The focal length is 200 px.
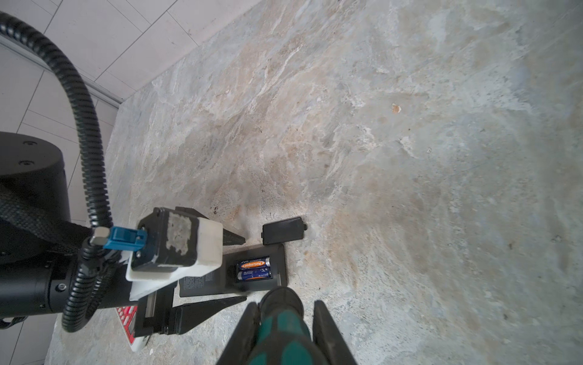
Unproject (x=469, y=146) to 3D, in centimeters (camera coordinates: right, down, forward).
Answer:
(15.9, -4.0, 17.2)

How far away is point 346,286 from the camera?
193mm

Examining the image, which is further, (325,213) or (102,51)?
(102,51)

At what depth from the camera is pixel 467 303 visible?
14.9 cm

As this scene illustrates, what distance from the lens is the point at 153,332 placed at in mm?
167

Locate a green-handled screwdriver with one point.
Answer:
(281,329)

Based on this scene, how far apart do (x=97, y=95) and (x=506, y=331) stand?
992 millimetres

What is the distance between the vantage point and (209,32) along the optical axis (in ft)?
1.61

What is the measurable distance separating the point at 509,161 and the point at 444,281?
0.10 m

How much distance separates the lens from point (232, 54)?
400 mm

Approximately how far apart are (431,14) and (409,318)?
282mm

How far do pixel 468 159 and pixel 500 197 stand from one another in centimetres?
3.4

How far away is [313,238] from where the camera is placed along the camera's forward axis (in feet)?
0.73

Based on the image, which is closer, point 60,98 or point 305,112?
point 305,112

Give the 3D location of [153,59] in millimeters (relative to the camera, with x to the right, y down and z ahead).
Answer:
(-350, -354, 563)

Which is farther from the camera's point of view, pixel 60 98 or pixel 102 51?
pixel 60 98

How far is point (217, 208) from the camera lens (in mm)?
311

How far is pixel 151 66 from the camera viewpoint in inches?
22.89
